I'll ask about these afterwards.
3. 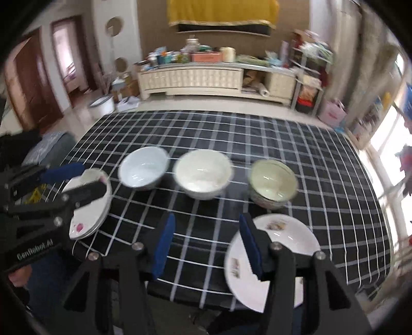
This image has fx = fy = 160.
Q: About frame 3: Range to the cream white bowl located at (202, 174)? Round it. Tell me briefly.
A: The cream white bowl located at (202, 174) sits about 14 in away.
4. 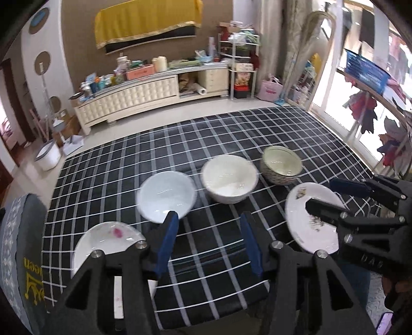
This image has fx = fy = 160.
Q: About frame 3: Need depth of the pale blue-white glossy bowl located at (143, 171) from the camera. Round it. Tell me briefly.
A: 14 in, roughly.
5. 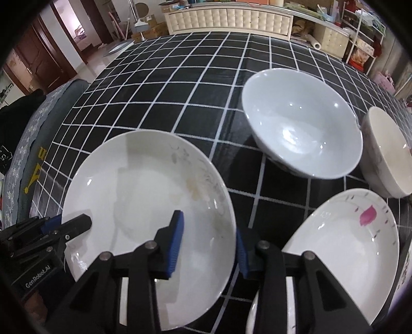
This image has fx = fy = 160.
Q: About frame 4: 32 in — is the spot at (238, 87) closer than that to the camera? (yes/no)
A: no
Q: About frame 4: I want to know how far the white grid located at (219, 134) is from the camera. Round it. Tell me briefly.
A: About 20 in from the camera.
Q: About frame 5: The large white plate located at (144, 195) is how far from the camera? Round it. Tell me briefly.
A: It's 5 in away.
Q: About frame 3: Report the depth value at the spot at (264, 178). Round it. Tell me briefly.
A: Approximately 13 in.
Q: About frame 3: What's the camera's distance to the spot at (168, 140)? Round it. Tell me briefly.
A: About 18 in.
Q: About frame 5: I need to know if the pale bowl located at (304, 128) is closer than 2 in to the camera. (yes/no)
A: no
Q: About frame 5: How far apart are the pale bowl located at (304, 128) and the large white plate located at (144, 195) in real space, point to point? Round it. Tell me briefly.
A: Looks like 7 in.
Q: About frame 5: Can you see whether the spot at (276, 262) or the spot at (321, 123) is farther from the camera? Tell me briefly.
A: The farther one is the spot at (321, 123).
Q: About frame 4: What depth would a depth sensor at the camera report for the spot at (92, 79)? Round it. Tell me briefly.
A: The spot at (92, 79) sits about 45 in away.
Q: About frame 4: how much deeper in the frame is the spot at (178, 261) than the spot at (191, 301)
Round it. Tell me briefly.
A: That's about 2 in.
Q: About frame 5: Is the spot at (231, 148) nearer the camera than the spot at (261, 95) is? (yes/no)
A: no
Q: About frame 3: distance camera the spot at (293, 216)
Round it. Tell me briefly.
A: Roughly 12 in.
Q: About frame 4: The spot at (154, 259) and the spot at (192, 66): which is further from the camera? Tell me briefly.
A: The spot at (192, 66) is further away.
